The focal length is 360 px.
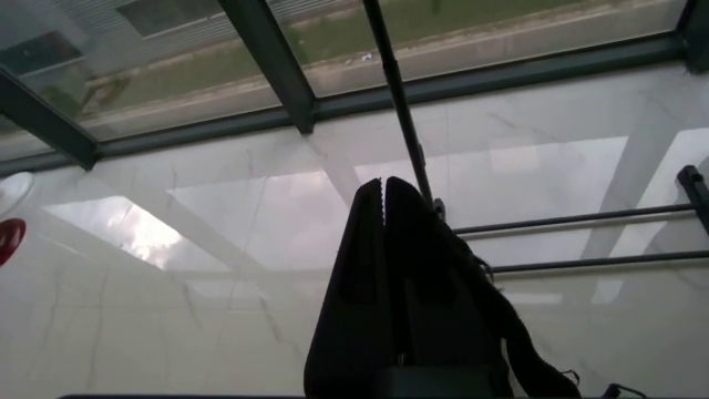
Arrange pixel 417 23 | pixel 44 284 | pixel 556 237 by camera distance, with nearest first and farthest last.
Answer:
pixel 556 237, pixel 417 23, pixel 44 284

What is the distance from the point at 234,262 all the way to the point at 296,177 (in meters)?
0.433

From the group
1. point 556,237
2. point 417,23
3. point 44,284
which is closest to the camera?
point 556,237

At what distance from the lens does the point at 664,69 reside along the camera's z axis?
4.297ft

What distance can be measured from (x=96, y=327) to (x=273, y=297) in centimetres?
80.2

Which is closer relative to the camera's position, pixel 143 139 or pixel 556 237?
pixel 556 237

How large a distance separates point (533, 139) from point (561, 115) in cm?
14.5

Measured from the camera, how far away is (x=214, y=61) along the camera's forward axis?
1.605m

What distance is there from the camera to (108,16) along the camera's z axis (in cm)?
147.7

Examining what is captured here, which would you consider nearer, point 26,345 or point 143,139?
point 26,345

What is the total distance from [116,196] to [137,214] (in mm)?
255

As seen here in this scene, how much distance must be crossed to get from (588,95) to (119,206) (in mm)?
2190

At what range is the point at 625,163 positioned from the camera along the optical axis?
1.165 metres

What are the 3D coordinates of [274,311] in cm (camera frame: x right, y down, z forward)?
(-26.0, 38.3, 127.2)

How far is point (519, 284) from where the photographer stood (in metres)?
1.069

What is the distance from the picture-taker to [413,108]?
1581 millimetres

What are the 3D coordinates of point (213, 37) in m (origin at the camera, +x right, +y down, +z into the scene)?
(-0.560, -0.685, 1.503)

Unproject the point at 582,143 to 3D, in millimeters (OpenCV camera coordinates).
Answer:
(810, -204, 1250)

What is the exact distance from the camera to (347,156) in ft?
5.111

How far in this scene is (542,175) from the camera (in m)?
1.232

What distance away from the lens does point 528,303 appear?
1033 mm

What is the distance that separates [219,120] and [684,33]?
1968 mm

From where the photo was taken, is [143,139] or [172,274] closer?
[172,274]
